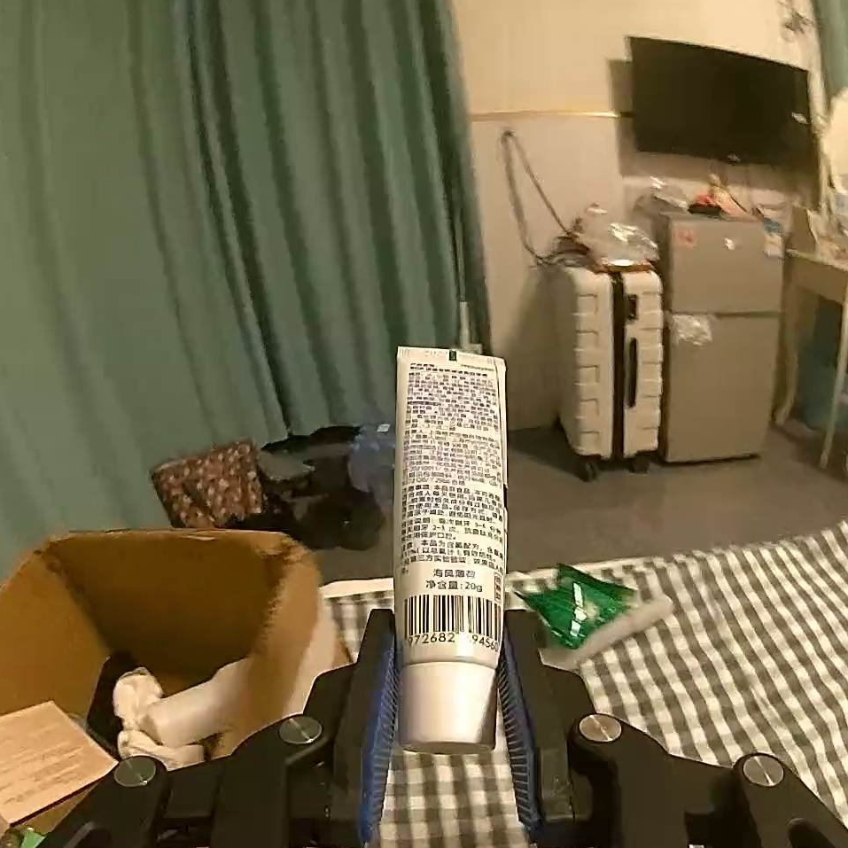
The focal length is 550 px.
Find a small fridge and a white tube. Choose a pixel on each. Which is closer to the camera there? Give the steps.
Small fridge: at (719, 272), depth ≈ 133.3 cm
White tube: at (448, 511), depth ≈ 12.1 cm
Compare the depths: 12.1 < 133.3
Closer: white tube
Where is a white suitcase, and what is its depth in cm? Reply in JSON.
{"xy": [610, 315], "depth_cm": 140.6}
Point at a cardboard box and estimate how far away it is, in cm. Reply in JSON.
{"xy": [188, 603], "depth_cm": 32.2}
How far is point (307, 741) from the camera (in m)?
0.07
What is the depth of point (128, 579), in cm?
31.6
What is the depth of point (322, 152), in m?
1.58
